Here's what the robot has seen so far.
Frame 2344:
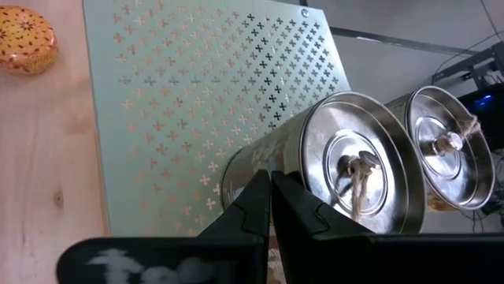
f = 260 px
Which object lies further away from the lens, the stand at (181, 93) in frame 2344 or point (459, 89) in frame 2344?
point (459, 89) in frame 2344
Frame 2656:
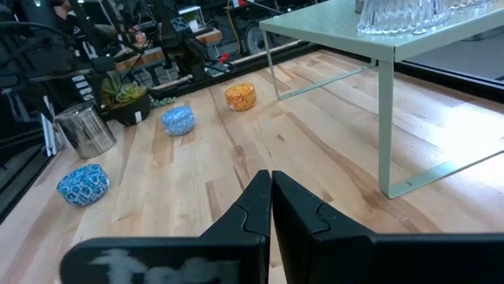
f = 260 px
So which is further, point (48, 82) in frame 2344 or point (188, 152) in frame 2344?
point (48, 82) in frame 2344
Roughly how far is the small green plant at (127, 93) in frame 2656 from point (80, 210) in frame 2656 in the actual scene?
30.7 centimetres
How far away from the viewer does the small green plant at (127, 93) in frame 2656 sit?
58.9 centimetres
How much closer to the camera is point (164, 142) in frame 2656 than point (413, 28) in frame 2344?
208.0 centimetres
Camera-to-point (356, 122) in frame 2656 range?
38.4 centimetres
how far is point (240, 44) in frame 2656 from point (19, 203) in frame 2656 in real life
342.4 centimetres
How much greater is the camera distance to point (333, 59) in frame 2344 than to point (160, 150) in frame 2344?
10.3 centimetres
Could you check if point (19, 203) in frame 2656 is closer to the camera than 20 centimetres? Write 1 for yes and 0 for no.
0
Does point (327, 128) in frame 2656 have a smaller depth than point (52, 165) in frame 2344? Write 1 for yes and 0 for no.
0
